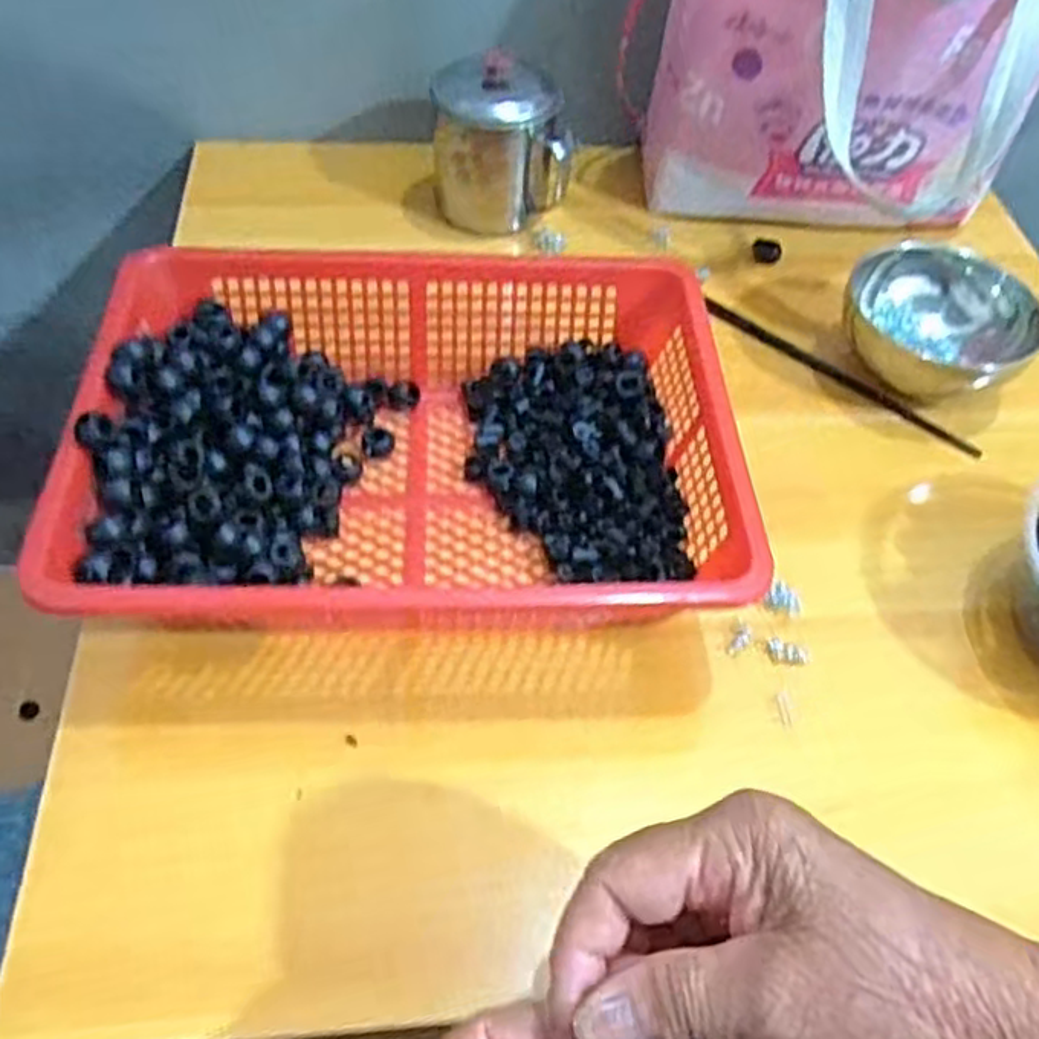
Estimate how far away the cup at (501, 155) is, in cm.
62.1
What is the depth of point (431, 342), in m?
0.426
